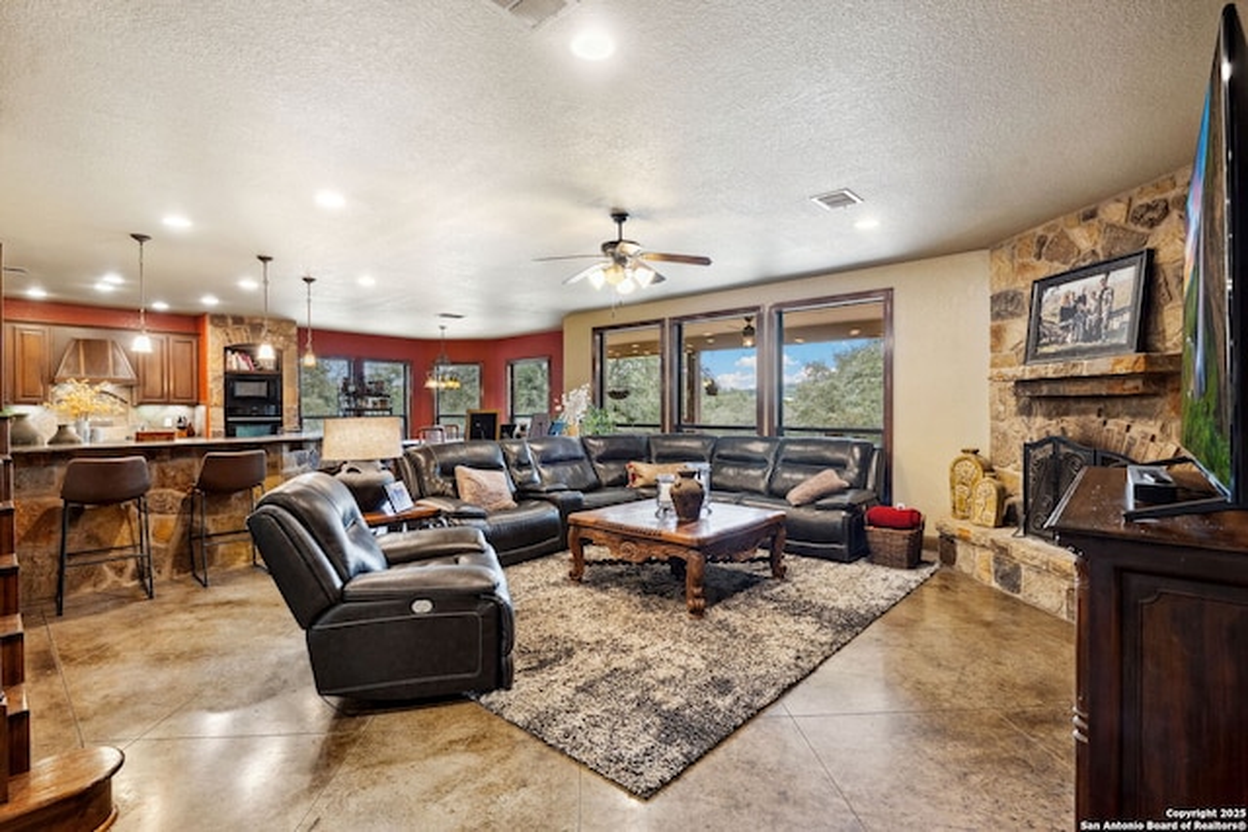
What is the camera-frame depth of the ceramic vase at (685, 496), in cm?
392.6
